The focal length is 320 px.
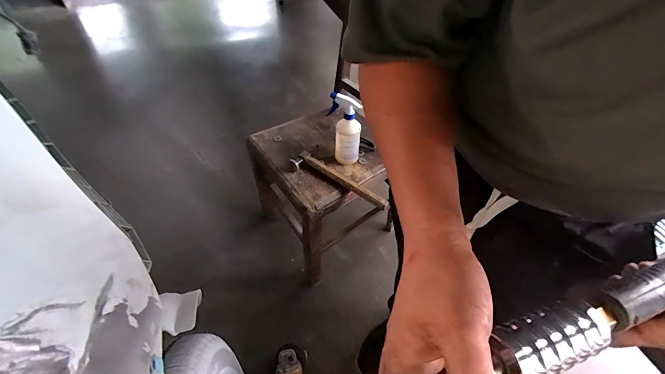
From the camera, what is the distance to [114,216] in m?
0.406

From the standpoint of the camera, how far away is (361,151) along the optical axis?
1.011 meters

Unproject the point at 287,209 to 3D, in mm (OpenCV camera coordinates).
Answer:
(-197, 99, 1391)

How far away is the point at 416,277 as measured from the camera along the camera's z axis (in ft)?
0.722

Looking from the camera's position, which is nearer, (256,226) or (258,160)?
(258,160)

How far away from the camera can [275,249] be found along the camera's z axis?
52.20 inches

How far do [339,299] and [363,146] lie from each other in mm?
548

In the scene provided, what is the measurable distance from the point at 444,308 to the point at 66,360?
0.816ft

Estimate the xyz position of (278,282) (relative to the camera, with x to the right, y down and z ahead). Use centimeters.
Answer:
(-20.6, 36.5, 123.1)

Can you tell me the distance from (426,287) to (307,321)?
96.1cm

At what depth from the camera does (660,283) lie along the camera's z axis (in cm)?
29.8

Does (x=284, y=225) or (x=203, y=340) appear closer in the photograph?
(x=203, y=340)

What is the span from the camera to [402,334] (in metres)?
0.214

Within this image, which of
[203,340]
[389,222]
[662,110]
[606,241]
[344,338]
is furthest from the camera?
[389,222]

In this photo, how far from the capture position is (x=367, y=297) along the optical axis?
3.802 feet

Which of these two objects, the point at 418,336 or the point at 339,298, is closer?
the point at 418,336

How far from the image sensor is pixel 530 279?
0.477 m

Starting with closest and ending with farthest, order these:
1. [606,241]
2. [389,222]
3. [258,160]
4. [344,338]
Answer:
1. [606,241]
2. [344,338]
3. [258,160]
4. [389,222]

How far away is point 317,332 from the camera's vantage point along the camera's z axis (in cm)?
106.2

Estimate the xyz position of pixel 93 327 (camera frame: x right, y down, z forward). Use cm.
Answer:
(-18.3, 10.7, 24.6)

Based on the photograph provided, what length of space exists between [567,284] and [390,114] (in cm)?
39.3

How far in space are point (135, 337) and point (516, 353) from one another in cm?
32.5

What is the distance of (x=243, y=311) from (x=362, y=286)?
0.439 meters
